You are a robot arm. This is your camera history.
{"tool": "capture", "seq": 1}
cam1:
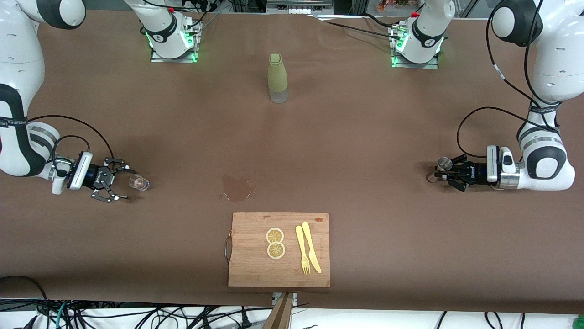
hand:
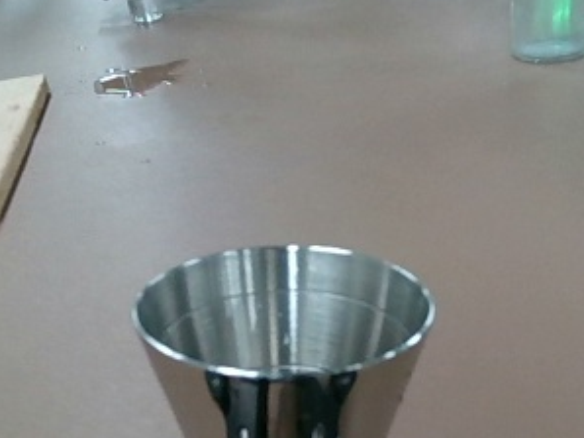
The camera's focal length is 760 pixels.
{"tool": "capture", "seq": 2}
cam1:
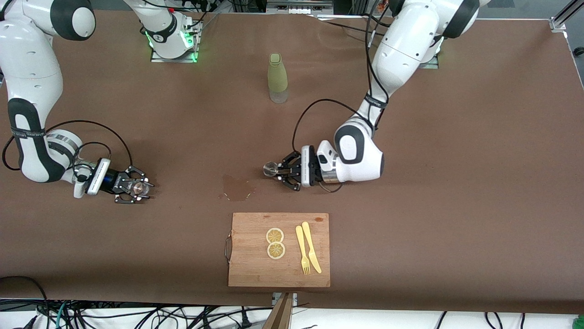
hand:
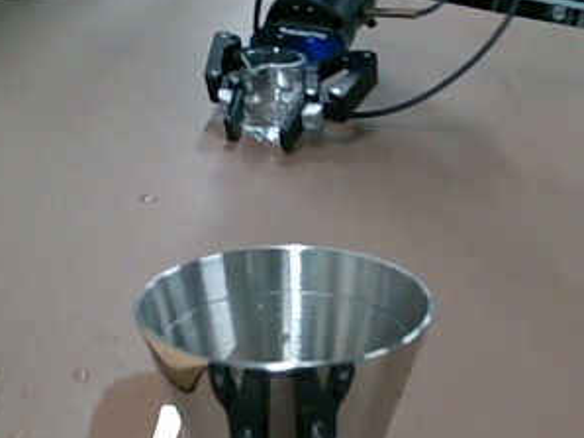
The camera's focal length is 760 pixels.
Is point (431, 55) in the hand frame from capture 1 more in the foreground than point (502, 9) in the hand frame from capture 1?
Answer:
Yes
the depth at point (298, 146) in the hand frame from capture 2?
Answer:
60.4 centimeters
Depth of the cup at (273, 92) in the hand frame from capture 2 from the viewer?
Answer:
57.0 centimeters
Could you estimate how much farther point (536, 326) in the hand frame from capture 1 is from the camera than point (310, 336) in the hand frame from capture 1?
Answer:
17.4 centimeters
